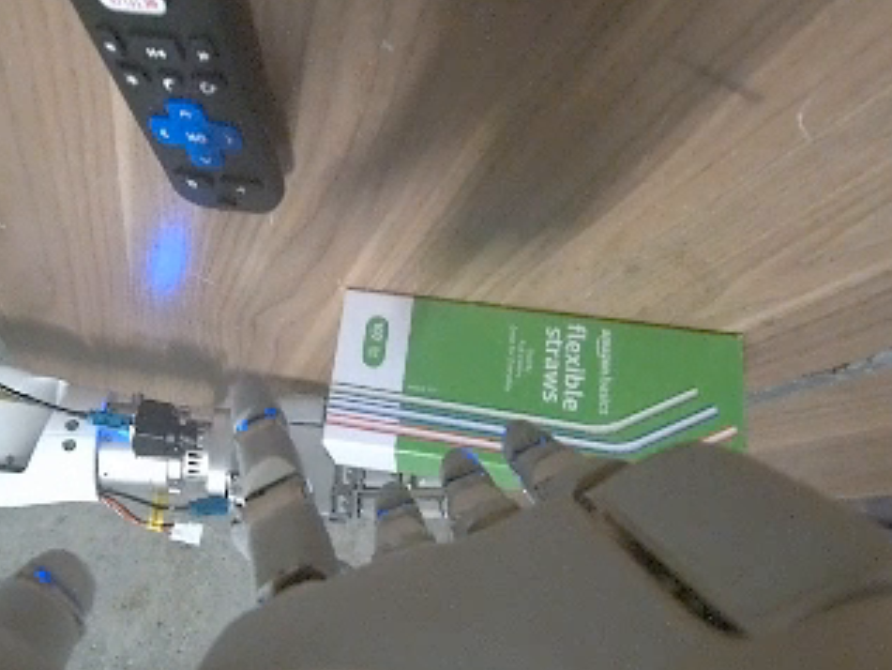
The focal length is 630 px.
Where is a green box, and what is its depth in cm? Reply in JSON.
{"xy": [446, 364], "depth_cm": 30.7}
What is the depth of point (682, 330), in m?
0.304
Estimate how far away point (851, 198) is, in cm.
20.5
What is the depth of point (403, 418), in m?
0.303
